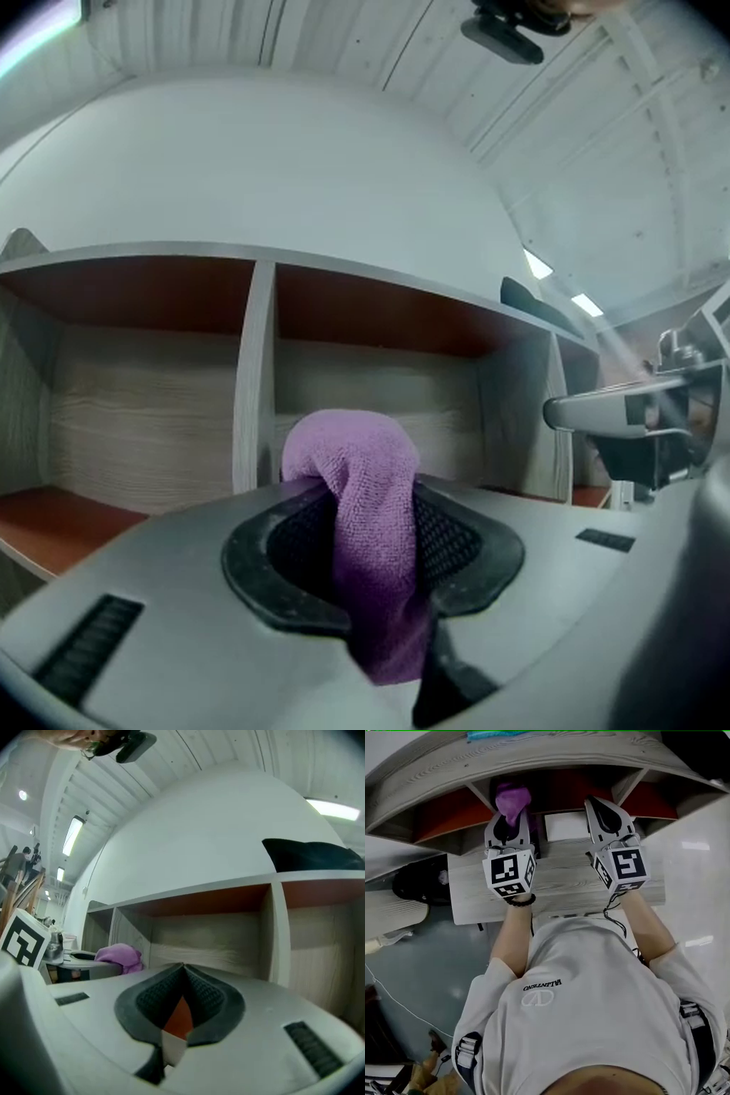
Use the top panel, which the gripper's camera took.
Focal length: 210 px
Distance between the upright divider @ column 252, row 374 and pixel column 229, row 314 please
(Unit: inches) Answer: 4.3 inches.
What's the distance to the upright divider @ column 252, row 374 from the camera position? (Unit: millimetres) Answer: 96 millimetres.
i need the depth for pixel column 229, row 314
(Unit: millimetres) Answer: 170 millimetres.
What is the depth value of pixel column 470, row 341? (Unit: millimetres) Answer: 256 millimetres.
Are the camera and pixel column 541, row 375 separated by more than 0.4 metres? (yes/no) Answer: No.
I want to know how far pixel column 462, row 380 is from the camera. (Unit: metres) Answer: 0.316 metres.
